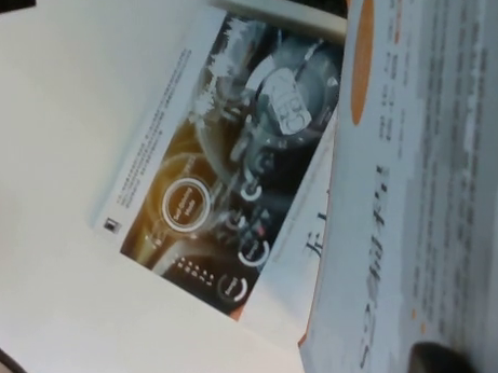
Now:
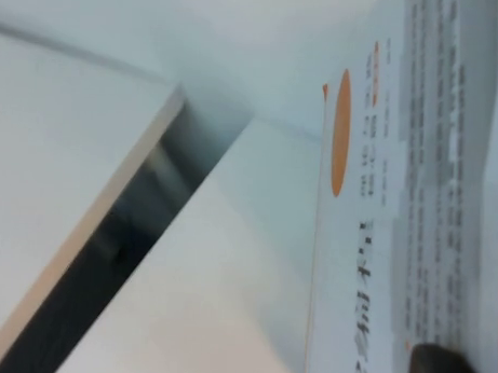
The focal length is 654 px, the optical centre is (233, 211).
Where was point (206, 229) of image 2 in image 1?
out of view
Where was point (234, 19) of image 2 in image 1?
out of view
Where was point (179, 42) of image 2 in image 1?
out of view
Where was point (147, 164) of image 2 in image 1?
out of view
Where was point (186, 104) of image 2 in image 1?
out of view
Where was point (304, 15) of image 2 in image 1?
out of view
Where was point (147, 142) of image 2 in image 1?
out of view
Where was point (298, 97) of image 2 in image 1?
out of view
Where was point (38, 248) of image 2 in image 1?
out of view
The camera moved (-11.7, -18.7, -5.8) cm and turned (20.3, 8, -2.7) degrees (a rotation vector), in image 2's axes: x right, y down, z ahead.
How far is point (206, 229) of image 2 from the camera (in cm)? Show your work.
Match in image 1: out of view, so can't triangulate
Depth: about 75.0 cm
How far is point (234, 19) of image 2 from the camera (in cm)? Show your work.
Match in image 1: out of view, so can't triangulate
Depth: about 66.6 cm
